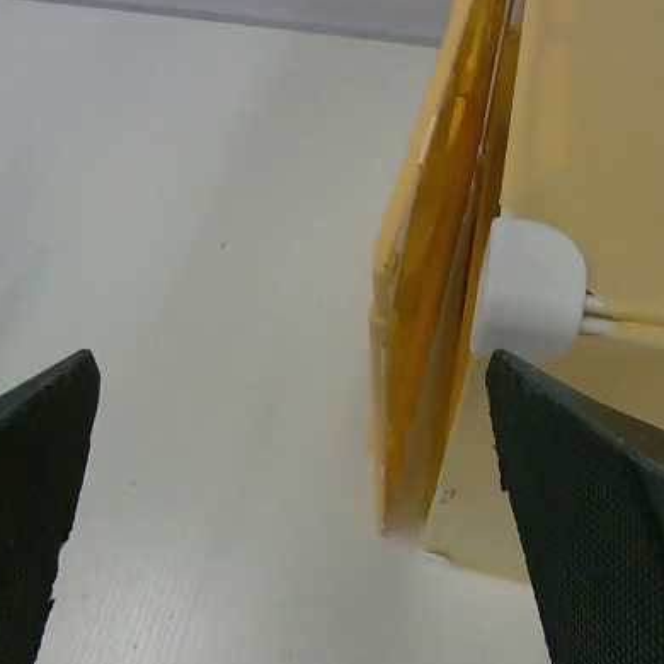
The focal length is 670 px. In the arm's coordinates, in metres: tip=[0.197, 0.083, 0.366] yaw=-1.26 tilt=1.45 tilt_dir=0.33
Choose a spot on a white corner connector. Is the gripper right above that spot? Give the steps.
White corner connector: at (535, 285)
Where the gripper would land: (355, 591)
Gap right in the image ≈ 0.058 m
Gap up in the image ≈ 0.017 m
Image right, in the arm's axes = (cos(yaw), sin(yaw)) = (cos(-1.26), sin(-1.26)) = (0.306, -0.952)
Image up, in the arm's axes = (-sin(yaw), cos(yaw)) = (0.952, 0.306)
Move = gap right * image right + gap up * image up = 0.058 * (0.306, -0.952) + 0.017 * (0.952, 0.306) = (0.034, -0.050) m
Goal = tip + move = (0.197, 0.083) + (0.034, -0.050) = (0.231, 0.033) m
Length of the move = sqrt(0.034^2 + (-0.050)^2) = 0.060 m
Lined up (within 0.02 m)? 0.060 >= 0.02, so no
